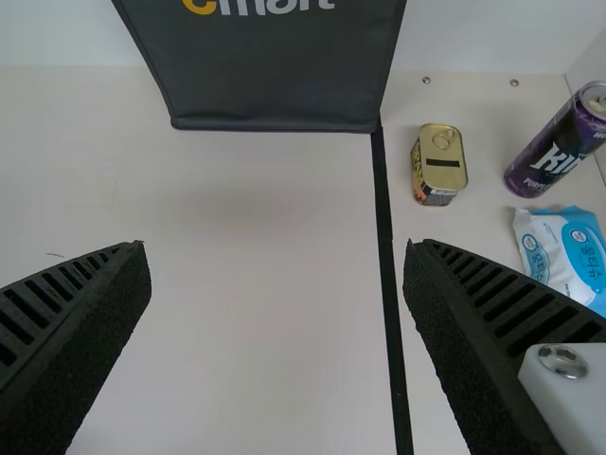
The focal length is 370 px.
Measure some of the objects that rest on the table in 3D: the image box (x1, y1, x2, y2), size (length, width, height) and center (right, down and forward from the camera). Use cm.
1. gold tin can: [411, 123, 468, 206], [10.2, 6.2, 4.8], [17.3, -7.8, 48.9] cm

